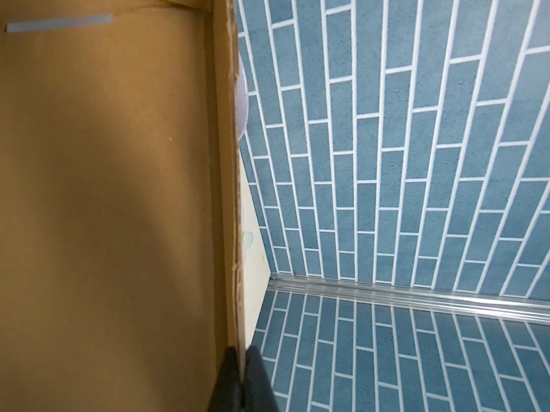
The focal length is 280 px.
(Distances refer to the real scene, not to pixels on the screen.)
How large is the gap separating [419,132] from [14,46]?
0.531 m

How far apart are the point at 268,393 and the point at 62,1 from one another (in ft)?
0.554

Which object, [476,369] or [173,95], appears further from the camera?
[476,369]

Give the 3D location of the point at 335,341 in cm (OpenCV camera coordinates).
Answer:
(13.9, 30.5, 70.4)

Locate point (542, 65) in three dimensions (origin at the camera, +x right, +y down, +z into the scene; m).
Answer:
(0.354, -0.178, 0.425)

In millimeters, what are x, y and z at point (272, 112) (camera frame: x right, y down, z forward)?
(-8, -166, 531)

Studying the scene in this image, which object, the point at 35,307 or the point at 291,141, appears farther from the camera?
the point at 291,141

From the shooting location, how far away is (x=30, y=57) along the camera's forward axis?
0.373ft

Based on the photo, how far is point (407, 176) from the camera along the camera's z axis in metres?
0.551

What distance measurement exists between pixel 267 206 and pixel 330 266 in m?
0.224

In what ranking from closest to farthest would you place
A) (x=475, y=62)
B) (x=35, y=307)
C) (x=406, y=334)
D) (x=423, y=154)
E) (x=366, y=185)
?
(x=35, y=307)
(x=475, y=62)
(x=423, y=154)
(x=366, y=185)
(x=406, y=334)

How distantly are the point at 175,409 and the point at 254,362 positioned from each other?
0.185ft

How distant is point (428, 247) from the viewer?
2.104 feet

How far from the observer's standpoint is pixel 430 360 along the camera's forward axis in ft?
2.115

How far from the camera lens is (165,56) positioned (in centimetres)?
12.4

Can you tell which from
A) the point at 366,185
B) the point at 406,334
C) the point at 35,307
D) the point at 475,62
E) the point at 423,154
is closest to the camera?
the point at 35,307

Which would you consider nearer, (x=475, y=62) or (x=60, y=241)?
(x=60, y=241)

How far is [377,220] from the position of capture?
0.622m

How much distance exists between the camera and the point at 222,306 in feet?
0.387

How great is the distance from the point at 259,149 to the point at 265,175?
0.196 feet

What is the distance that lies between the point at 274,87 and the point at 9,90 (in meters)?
0.439

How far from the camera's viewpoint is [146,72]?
0.399 ft

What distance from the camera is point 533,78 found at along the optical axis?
0.435 metres
